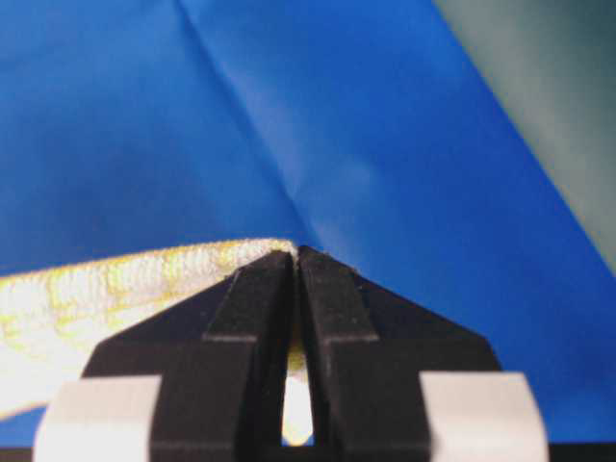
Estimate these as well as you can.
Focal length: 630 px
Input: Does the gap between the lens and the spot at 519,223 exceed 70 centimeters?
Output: no
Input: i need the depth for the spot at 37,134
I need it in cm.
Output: 32 centimeters
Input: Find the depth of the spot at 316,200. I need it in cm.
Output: 31 centimeters
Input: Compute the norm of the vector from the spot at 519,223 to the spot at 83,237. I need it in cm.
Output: 21 centimeters
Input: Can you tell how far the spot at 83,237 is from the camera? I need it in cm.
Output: 30 centimeters
